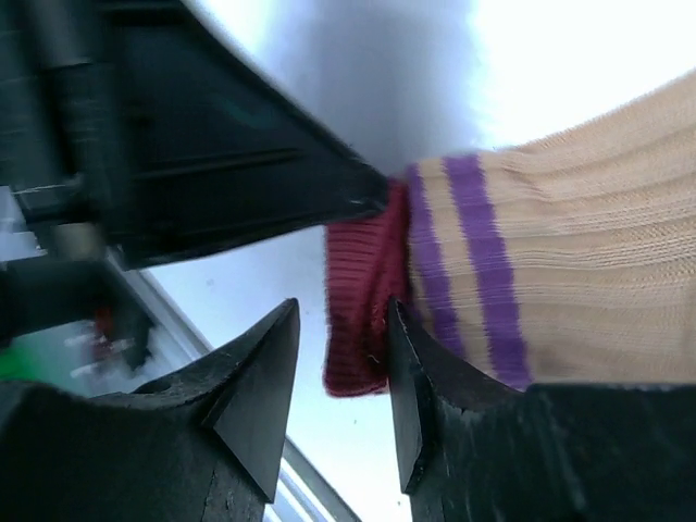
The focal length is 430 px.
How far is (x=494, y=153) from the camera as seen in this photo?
13.5 centimetres

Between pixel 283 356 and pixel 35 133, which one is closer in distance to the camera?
pixel 35 133

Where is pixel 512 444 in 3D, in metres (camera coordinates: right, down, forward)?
(0.014, 0.016, 0.037)

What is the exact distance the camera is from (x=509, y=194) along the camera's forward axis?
0.429ft

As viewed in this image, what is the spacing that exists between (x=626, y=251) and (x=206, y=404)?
107 mm

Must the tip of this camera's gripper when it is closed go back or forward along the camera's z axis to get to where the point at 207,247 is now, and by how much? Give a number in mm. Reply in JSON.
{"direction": "back", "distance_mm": 33}

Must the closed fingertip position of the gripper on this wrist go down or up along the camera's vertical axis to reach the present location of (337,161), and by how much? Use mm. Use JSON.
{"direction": "up", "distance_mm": 49}

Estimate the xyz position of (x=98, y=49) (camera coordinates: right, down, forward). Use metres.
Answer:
(-0.056, -0.045, 0.092)

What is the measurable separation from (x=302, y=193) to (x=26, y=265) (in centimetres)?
32.4

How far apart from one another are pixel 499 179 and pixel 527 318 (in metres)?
0.04

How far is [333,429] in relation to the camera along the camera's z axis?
8.59 inches

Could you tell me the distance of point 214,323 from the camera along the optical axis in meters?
0.28

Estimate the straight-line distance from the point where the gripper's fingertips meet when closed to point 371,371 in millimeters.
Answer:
25

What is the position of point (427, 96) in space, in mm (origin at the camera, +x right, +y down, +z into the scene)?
(25, -57, 150)

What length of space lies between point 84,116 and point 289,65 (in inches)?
4.56

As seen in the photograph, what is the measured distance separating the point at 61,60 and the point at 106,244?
4.1 centimetres

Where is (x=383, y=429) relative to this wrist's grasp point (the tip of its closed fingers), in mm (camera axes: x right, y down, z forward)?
(17, 59, 46)

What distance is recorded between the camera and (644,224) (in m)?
0.11

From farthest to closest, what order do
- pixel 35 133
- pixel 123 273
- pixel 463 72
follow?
pixel 123 273, pixel 463 72, pixel 35 133

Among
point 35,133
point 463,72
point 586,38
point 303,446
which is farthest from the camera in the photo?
point 303,446

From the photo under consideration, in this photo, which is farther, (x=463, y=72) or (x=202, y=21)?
(x=463, y=72)

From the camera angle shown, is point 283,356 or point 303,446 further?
point 303,446

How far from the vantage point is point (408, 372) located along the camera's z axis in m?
0.09

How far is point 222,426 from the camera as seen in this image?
0.07 metres

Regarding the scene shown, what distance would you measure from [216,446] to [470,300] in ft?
0.31

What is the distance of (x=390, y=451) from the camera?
0.19 m

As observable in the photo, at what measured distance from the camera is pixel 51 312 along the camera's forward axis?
0.34 meters
